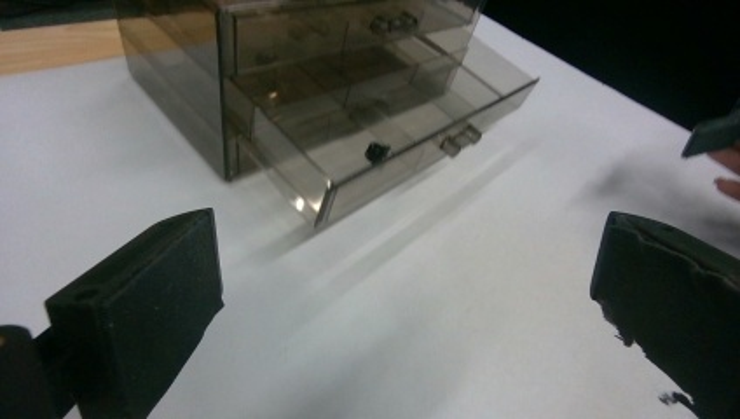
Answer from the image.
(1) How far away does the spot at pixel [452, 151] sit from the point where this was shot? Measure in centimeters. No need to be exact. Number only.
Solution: 23
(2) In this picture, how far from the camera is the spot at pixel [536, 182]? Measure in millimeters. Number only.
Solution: 312
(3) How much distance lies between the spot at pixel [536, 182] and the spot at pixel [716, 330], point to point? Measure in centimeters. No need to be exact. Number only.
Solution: 27
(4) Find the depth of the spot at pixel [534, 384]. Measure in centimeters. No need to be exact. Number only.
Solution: 20
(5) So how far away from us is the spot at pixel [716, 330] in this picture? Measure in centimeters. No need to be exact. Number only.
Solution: 6
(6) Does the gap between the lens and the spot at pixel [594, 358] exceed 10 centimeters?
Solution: Yep
